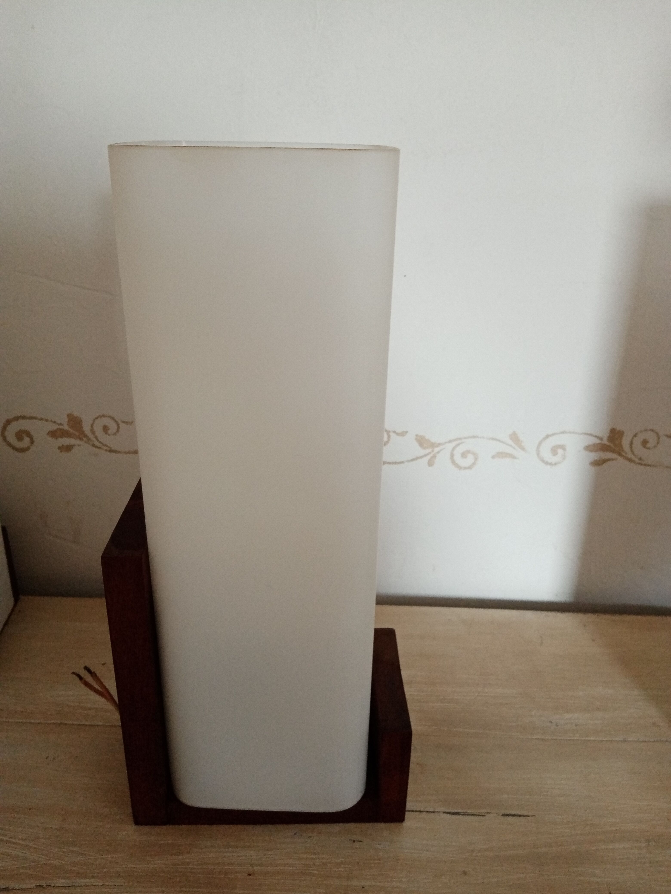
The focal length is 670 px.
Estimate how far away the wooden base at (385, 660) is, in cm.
40.5
